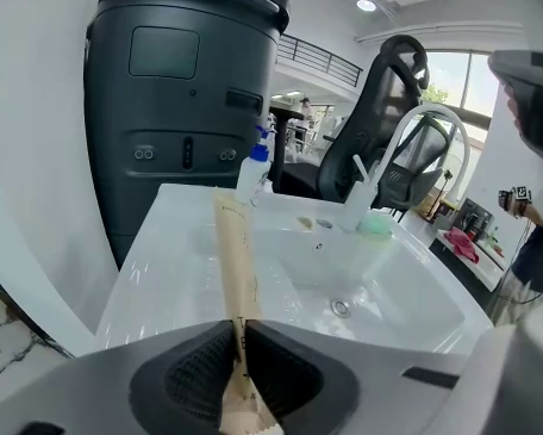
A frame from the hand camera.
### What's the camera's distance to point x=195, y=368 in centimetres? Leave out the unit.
6

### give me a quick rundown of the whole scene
The gripper is holding a long tan paper-like strip in front of a glossy white sink with a tall curved white faucet and a pump bottle with a blue top at the back. Behind the sink are a large dark grey machine-like body on the left and black mesh-style office chairs. The room is bright with a railed upper level and big windows, and part of a person is visible at the right edge near a side counter.

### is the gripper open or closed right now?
It's closed, with its dark fingers pinching a long, flat tan item.

